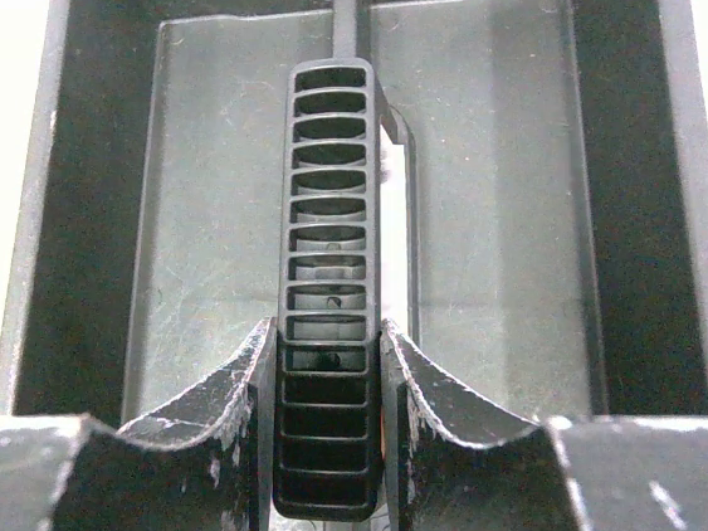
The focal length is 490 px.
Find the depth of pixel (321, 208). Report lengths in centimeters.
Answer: Estimated at 14.3 cm.
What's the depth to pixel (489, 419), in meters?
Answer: Approximately 0.076 m.
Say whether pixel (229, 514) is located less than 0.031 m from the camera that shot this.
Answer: no
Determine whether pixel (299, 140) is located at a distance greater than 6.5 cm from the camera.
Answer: yes
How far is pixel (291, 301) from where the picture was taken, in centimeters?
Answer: Estimated at 13.6 cm.
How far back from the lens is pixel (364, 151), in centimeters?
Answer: That's 14.5 cm.
